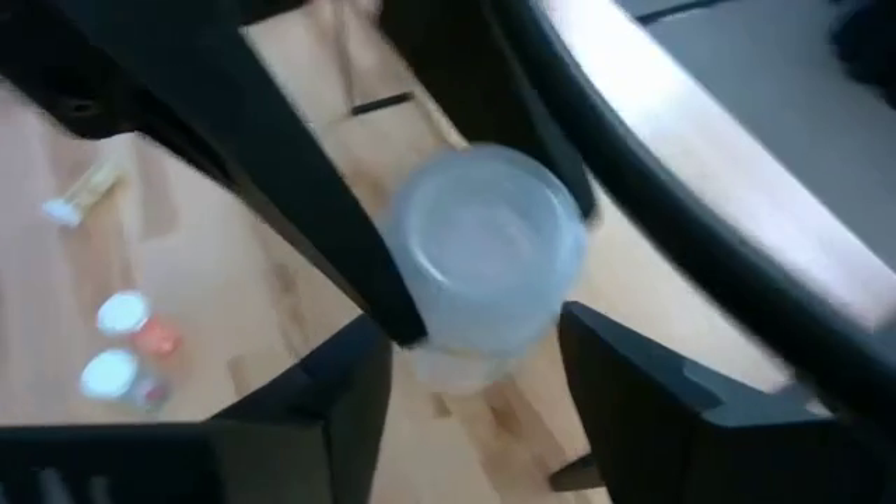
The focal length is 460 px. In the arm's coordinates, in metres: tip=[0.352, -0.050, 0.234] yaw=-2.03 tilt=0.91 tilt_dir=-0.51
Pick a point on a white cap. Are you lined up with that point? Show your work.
White cap: at (109, 371)
Spot straight below the gripper: (490, 325)
Error right in the image: about -0.197 m
Error up in the image: about 0.035 m (as if seen from straight overhead; perspective puts the point's pixel below the landing spot)
Image right, in the arm's axes = (cos(yaw), sin(yaw)) = (cos(-2.03), sin(-2.03)) = (-0.443, -0.896)
Image up, in the arm's axes = (-sin(yaw), cos(yaw)) = (0.896, -0.443)
Move = error right * image right + error up * image up = -0.197 * (-0.443, -0.896) + 0.035 * (0.896, -0.443) = (0.119, 0.161) m
New position = tip + move = (0.352, -0.050) + (0.119, 0.161) = (0.471, 0.111) m
Distance to move = sqrt(0.119^2 + 0.161^2) = 0.200 m
Lined up (within 0.02 m)? 0.200 >= 0.02, so no
